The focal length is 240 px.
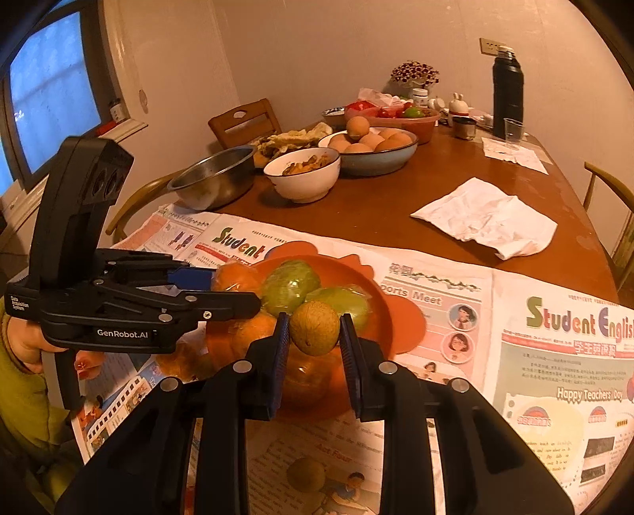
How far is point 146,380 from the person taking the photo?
0.174m

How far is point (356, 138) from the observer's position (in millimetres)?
404

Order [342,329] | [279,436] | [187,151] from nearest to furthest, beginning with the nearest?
[342,329], [279,436], [187,151]

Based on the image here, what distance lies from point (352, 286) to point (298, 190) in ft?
0.624

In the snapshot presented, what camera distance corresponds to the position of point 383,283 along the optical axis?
21.2 centimetres

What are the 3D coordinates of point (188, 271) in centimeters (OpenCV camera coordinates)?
(-9.8, 0.8, 17.0)

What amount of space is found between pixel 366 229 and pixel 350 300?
0.141 metres

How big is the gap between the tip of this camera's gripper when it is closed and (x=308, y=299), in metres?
0.043

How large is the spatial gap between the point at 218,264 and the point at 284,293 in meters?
0.146

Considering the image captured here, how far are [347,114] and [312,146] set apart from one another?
0.641ft

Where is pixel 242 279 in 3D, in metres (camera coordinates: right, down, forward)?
(-0.050, 0.013, 0.163)

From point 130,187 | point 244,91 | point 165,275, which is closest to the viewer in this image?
point 165,275

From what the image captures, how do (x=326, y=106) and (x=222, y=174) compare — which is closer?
(x=222, y=174)

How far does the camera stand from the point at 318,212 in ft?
1.076

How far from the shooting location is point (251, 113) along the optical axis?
42.52 inches

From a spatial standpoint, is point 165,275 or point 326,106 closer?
point 165,275

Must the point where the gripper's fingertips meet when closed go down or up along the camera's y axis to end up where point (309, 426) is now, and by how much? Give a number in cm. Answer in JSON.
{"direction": "down", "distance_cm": 7.3}

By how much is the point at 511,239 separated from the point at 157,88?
53.20 inches

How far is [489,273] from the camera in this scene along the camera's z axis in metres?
0.189

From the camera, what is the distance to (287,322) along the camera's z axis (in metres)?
0.114

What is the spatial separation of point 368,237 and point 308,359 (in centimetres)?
17.1

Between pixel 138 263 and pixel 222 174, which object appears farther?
pixel 222 174

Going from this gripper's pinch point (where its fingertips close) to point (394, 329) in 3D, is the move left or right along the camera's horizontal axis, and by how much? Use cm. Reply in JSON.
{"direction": "right", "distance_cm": 5.2}

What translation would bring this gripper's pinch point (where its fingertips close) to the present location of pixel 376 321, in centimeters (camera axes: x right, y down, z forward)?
(4.4, 0.8, 4.0)

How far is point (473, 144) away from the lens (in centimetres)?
45.4

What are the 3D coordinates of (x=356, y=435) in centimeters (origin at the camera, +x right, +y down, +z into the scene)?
(2.7, 11.1, 12.4)

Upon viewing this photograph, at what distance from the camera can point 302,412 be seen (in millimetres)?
125
